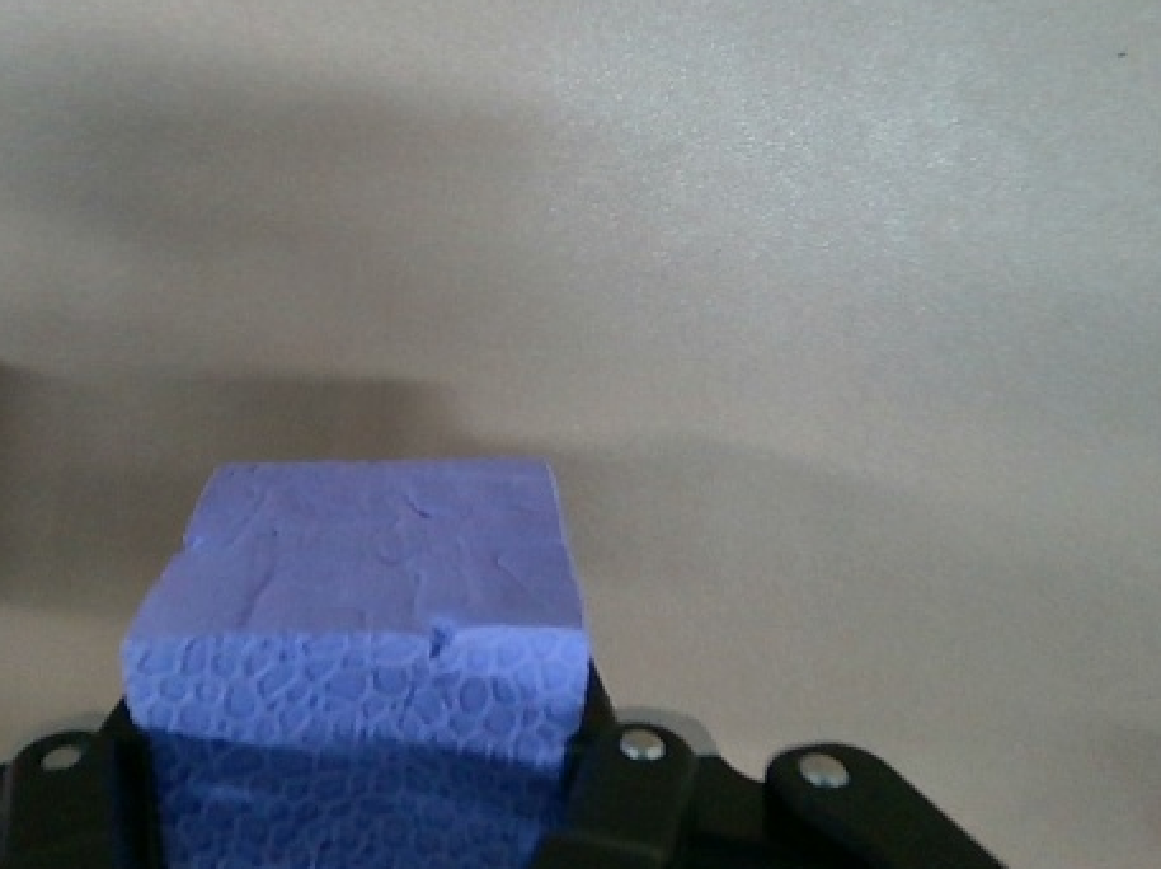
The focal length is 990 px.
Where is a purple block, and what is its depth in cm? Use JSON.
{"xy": [354, 654], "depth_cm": 12.4}
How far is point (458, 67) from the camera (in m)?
0.214
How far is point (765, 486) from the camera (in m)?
0.226
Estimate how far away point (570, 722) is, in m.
0.119
